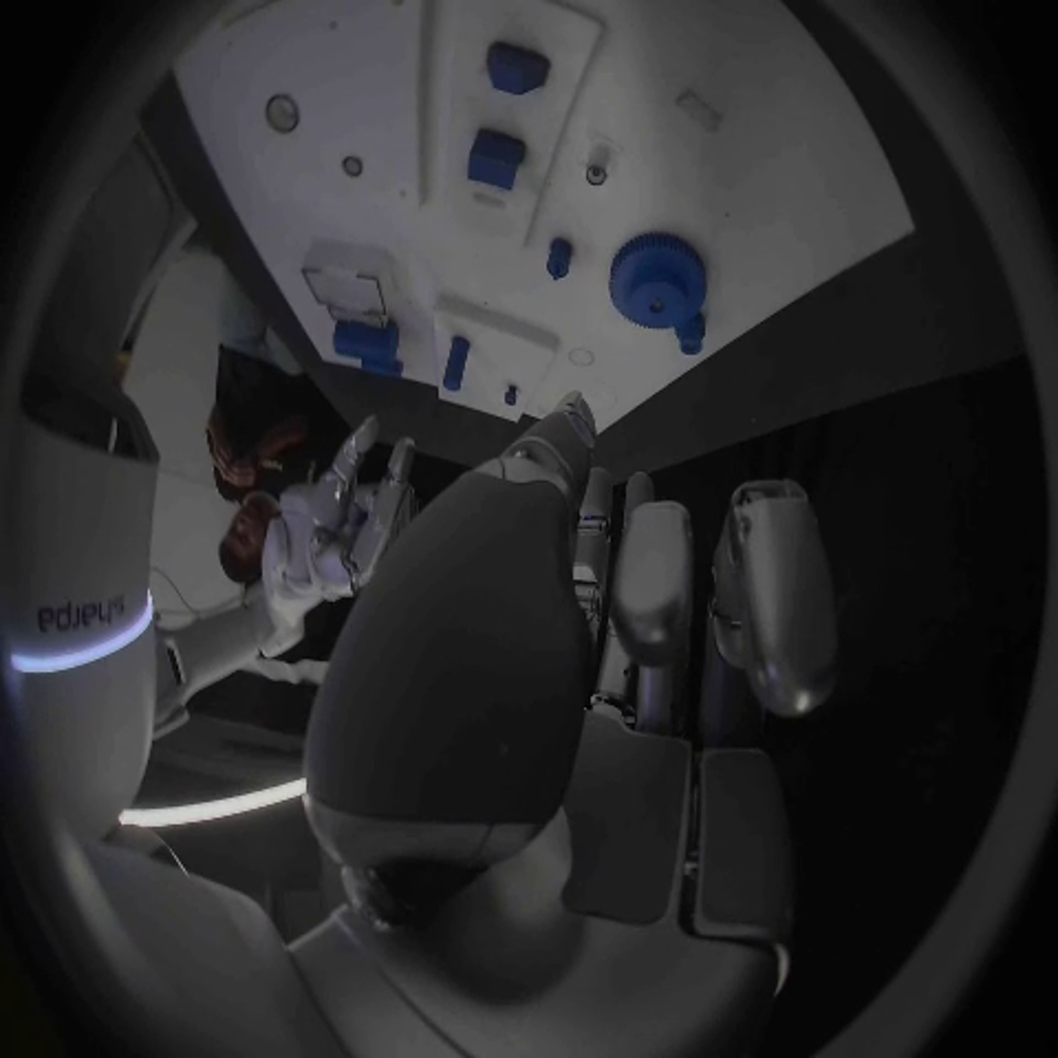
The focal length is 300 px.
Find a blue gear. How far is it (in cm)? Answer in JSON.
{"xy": [655, 281], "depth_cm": 13.9}
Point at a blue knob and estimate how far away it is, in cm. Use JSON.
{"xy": [457, 358], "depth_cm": 23.2}
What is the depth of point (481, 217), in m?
0.13
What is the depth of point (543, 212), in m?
0.14
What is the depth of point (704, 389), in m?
0.24
